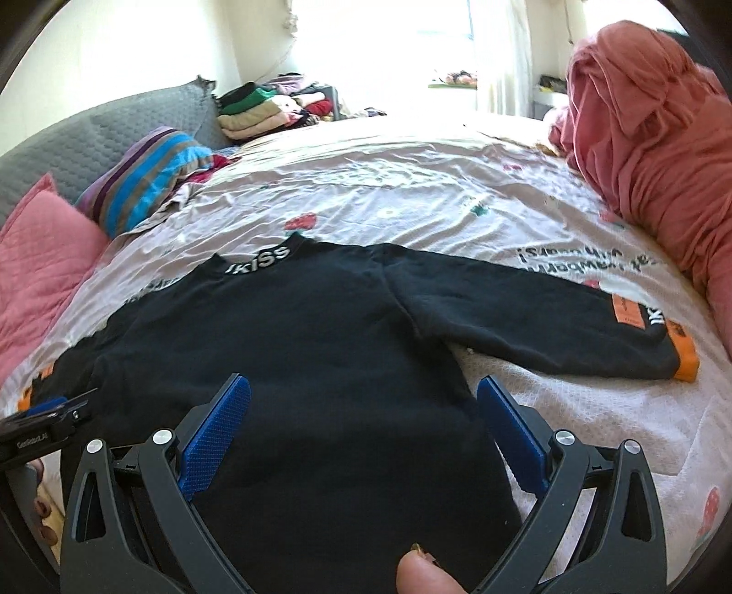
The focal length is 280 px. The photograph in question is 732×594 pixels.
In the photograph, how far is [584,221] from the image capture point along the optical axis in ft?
1.070

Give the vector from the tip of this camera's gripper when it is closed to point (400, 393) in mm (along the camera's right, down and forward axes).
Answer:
(26, 32, 69)

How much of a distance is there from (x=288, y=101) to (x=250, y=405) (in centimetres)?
208.0

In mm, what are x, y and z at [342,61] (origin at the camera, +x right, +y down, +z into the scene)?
(-206, -2292, 1958)

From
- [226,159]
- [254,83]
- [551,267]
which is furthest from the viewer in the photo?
[254,83]

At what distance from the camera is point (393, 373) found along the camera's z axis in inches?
8.42

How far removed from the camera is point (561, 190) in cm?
44.7

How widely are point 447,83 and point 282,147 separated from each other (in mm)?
2082

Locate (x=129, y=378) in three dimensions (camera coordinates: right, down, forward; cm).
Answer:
(-26.0, 8.7, 22.1)

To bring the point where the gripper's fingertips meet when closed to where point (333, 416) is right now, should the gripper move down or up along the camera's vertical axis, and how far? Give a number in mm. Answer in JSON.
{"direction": "down", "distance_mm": 47}

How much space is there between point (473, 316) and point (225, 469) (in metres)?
0.240

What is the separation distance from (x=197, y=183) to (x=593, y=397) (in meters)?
1.050

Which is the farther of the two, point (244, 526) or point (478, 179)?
point (478, 179)

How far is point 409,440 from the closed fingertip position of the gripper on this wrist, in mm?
68

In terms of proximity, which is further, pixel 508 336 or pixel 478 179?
pixel 478 179

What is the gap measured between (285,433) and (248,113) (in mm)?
2022

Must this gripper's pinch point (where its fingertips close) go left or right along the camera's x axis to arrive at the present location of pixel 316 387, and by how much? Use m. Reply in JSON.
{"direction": "left", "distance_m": 0.039}

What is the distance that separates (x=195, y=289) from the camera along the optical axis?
1.091 feet

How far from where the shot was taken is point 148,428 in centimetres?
17.7

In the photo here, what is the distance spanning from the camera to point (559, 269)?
279 millimetres

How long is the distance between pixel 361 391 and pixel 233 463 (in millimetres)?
112

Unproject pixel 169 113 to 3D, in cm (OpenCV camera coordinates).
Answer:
(-106.9, -102.6, 99.7)

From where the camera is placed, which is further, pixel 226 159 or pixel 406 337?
pixel 226 159

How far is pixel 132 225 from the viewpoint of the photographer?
59.5 centimetres

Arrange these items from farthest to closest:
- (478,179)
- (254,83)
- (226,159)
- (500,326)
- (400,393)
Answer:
1. (254,83)
2. (226,159)
3. (478,179)
4. (500,326)
5. (400,393)

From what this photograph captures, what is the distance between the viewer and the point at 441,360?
209mm

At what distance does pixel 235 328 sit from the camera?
0.278 m
